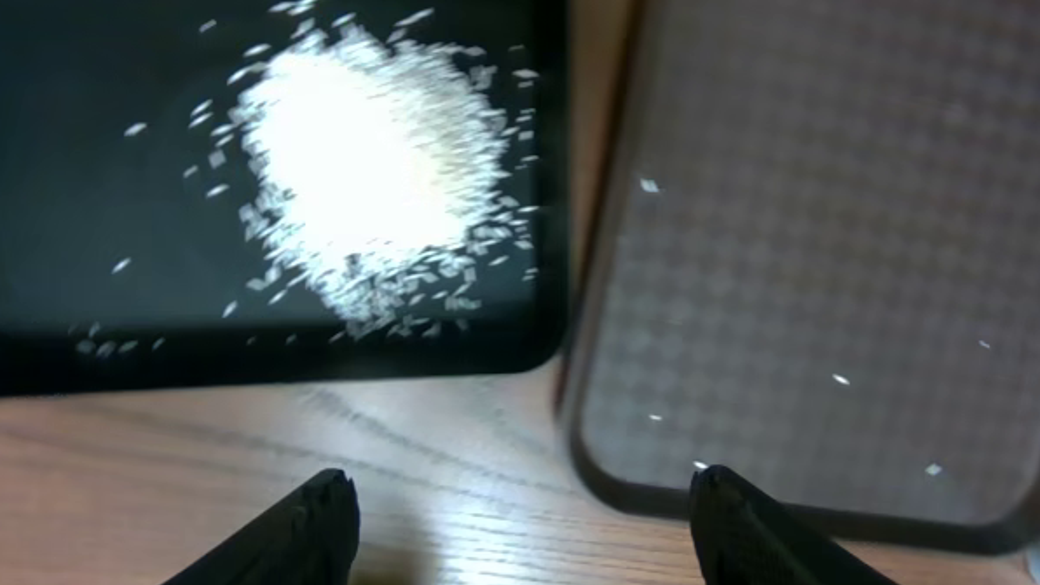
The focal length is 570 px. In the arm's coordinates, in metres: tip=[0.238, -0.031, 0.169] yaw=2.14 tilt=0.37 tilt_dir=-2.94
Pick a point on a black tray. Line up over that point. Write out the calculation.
Black tray: pixel (86, 58)
Where the gripper would land: (463, 327)
Gap right in the picture ≈ -0.159 m
Gap up in the picture ≈ 0.116 m
Picture right, in the arm's axes = (cos(yaw), sin(yaw)) = (cos(2.14), sin(2.14)) = (-0.539, 0.842)
Picture up, in the arm's axes = (-sin(yaw), cos(yaw)) = (-0.842, -0.539)
Move = gap right × picture right + gap up × picture up = -0.159 × (-0.539, 0.842) + 0.116 × (-0.842, -0.539) = (-0.012, -0.196) m
New position = tip + move = (0.238, -0.031) + (-0.012, -0.196) = (0.226, -0.227) m
Length of the move = √((-0.012)² + (-0.196)²) = 0.196 m
Lined up before the move (within 0.02 m)? 0.196 ≥ 0.02, so no
